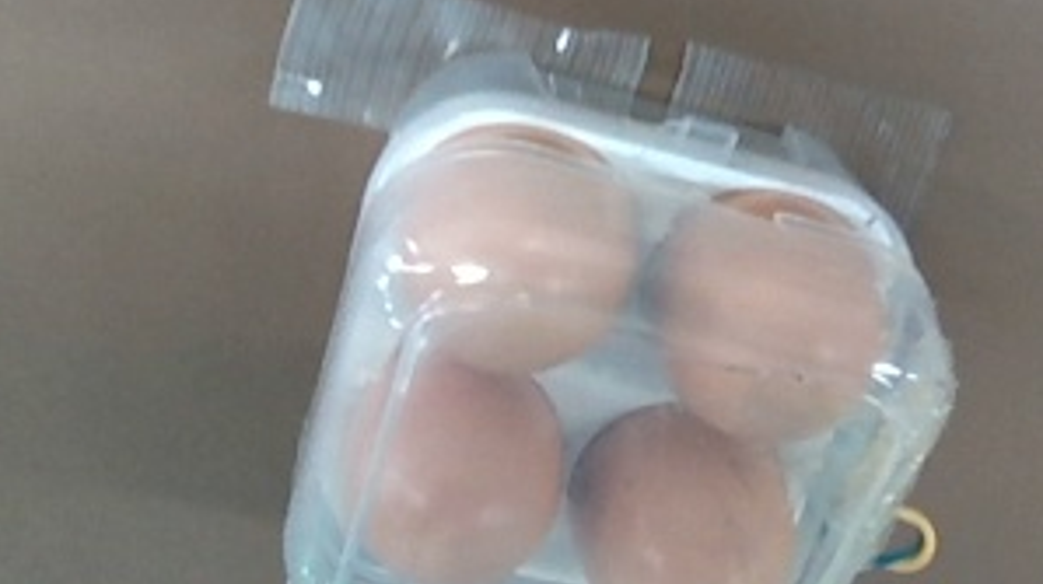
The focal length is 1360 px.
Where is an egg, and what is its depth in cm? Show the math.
Pixel: (680, 512)
Edge pixels: (573, 481), (789, 580)
Apparent span = √((789 − 573)² + (580 − 481)²) = 238 px
Physical span ≈ 4.6 cm
Depth = focal length × physical span / apparent span = 1360 × 4.6 / 238 = 26.3 cm
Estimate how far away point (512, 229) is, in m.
0.240
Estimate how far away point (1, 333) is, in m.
0.278
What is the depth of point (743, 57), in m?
0.268
